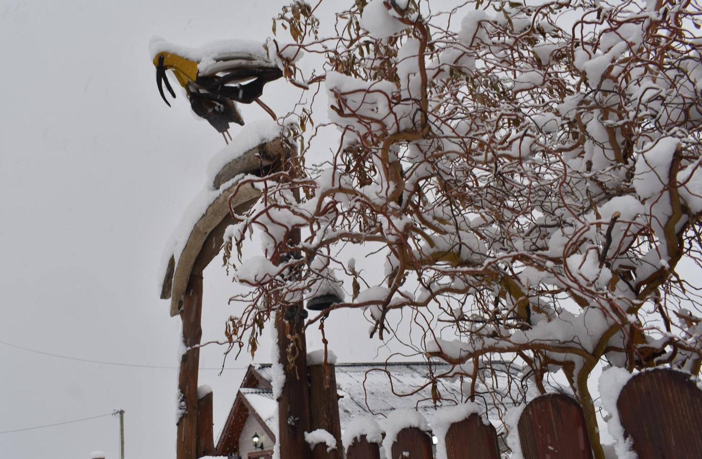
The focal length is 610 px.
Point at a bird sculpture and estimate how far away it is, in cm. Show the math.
Location: (217, 82)
Edge pixels: (156, 75), (281, 75)
Apparent size = 281 - 156 = 125 px
True size: about 63.0 cm
Depth = focal length * true size / apparent size = 610 * 63.0 / 125 = 307.4 cm
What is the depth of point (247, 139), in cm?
322.2
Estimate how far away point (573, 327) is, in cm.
220.8
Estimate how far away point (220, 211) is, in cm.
337.8
